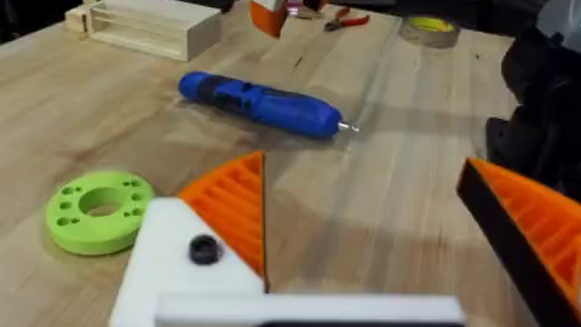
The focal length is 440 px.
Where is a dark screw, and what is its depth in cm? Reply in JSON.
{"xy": [203, 247], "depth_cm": 13.1}
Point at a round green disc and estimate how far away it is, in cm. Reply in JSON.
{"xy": [96, 207], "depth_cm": 39.0}
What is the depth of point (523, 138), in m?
0.45
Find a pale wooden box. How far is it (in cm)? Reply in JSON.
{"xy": [155, 24], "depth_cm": 67.3}
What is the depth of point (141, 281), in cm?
12.0
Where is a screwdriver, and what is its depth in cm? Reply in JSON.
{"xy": [289, 110], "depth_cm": 49.7}
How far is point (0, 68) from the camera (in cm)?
60.6
